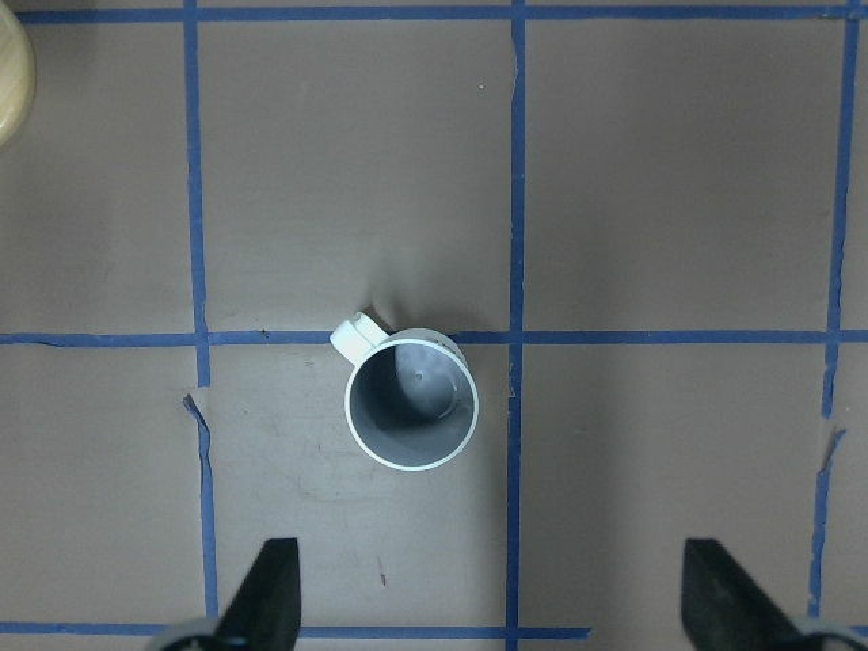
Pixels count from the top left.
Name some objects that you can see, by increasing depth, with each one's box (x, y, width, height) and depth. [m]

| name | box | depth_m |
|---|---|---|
| cream round object | [0, 0, 35, 146] | 0.436 |
| white mug | [330, 312, 149, 159] | 0.490 |

